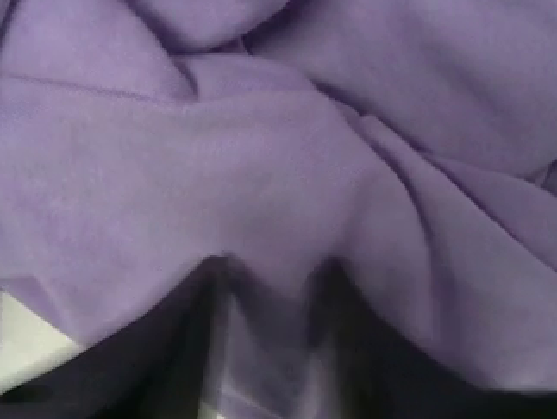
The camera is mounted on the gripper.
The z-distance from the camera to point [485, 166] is 6 inches.
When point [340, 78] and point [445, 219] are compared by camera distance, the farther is point [340, 78].
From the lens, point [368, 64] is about 7 inches away.
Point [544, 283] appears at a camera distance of 6 inches.
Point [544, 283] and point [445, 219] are 1 inch apart.
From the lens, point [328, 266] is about 5 inches away.
